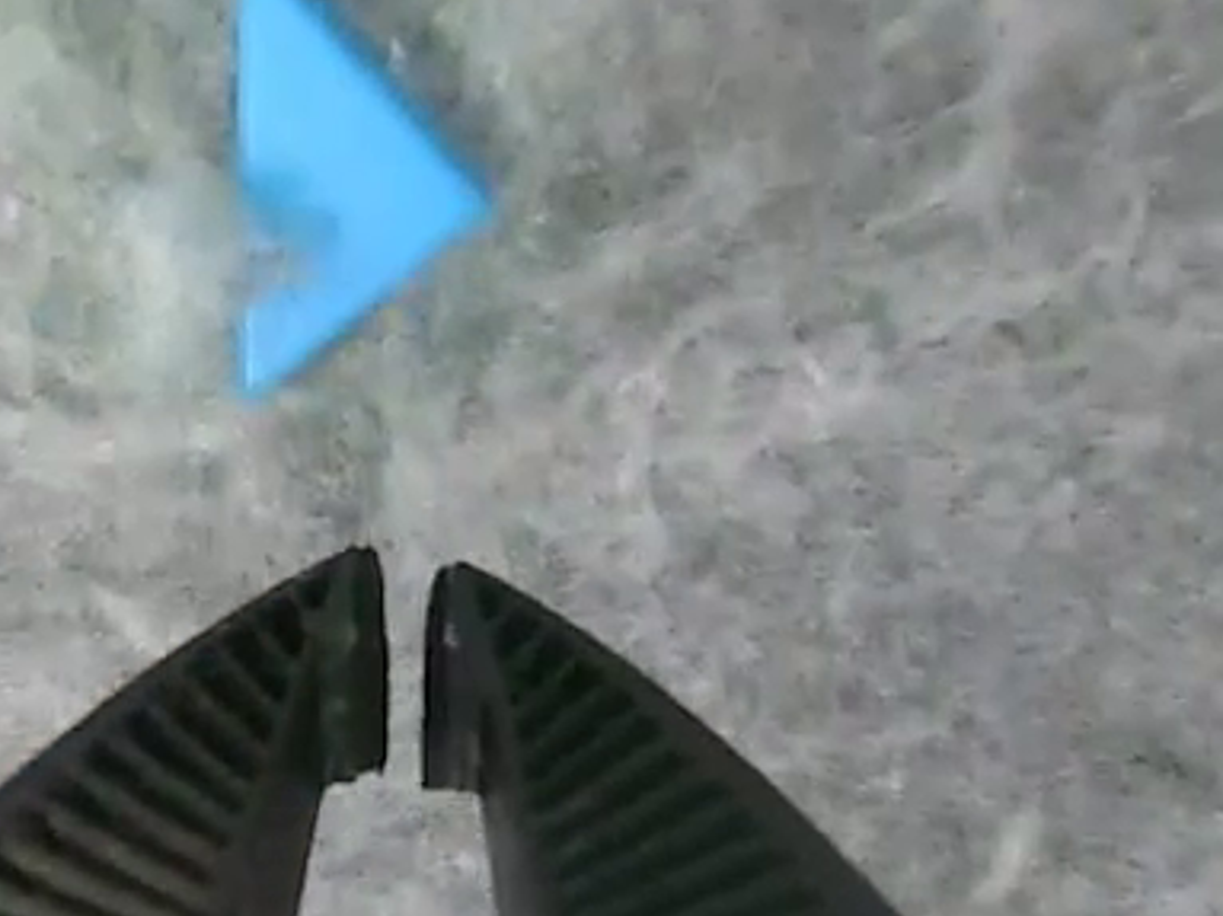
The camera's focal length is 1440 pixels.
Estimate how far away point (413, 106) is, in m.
0.142
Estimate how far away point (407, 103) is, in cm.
14.0
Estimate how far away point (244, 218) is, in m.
0.146
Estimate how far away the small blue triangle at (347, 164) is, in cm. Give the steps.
Physical span ≈ 2.2 cm
Endpoints: (237, 164), (458, 164)
Span in pixels = 458 - 237 = 221 px
Depth = focal length * physical span / span in pixels = 1440 * 2.2 / 221 = 14.3 cm
